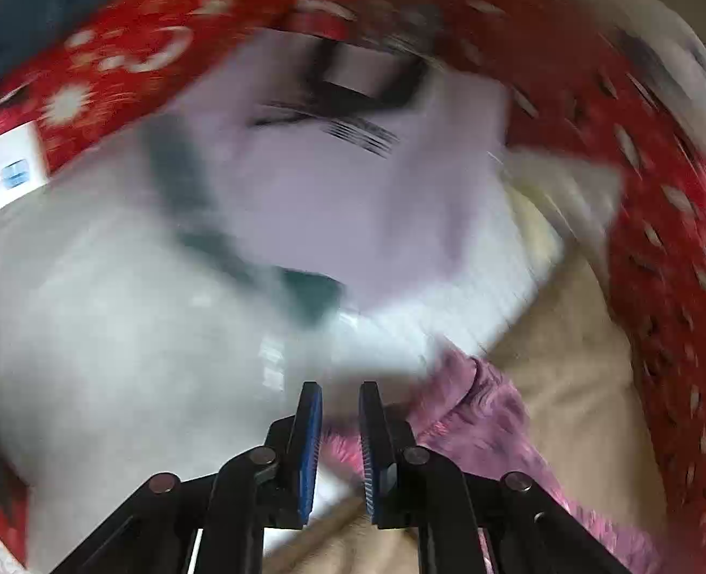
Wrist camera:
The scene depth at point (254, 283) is 0.169 metres.
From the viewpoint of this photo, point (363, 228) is 0.199 metres away.
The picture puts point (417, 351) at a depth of 0.188 metres.
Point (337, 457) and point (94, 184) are 0.220 metres apart.
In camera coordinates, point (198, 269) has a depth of 0.169 metres.
